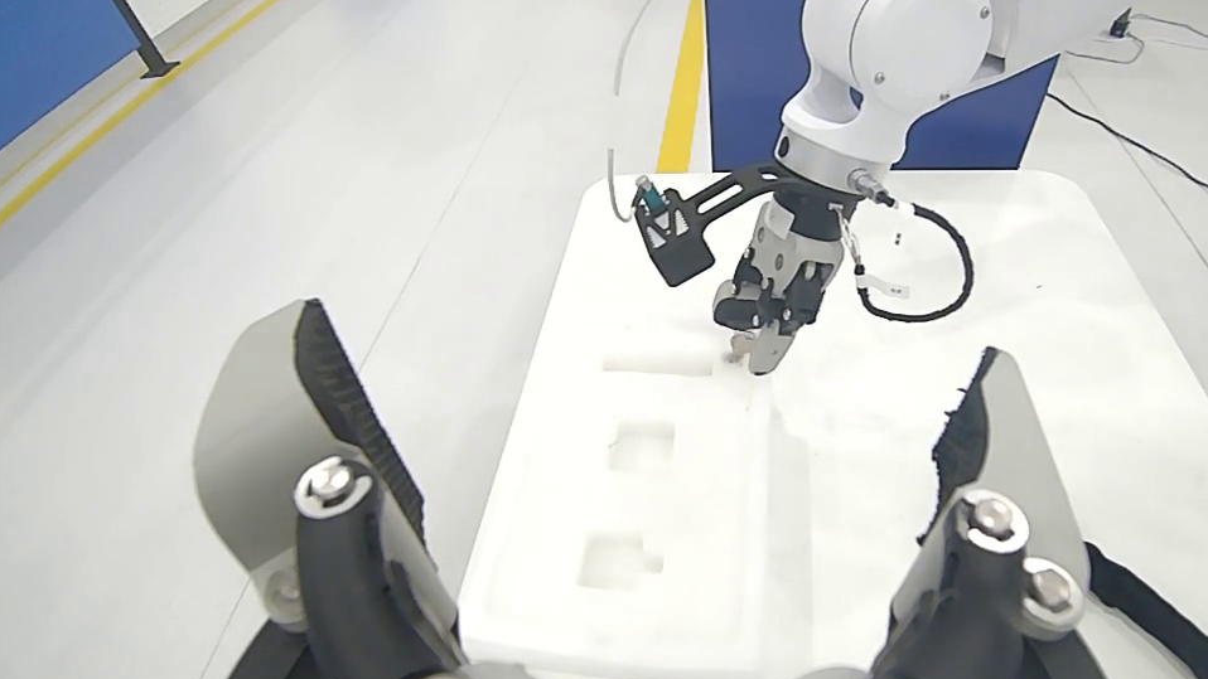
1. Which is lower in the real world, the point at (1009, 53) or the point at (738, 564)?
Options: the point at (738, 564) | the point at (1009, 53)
the point at (738, 564)
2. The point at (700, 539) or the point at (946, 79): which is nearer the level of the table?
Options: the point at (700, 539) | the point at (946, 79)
the point at (700, 539)
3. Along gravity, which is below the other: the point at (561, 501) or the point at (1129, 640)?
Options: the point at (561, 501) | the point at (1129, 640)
the point at (1129, 640)
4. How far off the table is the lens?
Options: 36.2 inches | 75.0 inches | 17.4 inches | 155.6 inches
17.4 inches
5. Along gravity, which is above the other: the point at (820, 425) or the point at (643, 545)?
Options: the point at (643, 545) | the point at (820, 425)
the point at (643, 545)
